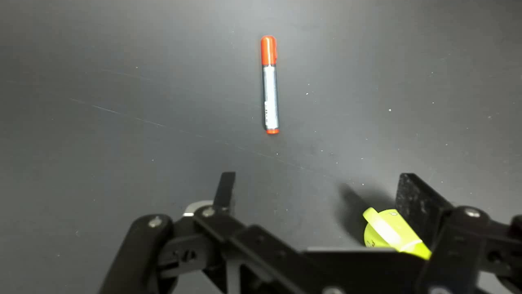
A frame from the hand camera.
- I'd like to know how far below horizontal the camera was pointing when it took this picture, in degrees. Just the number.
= 78
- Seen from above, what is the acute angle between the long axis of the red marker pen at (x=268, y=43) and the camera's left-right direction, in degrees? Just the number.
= 88
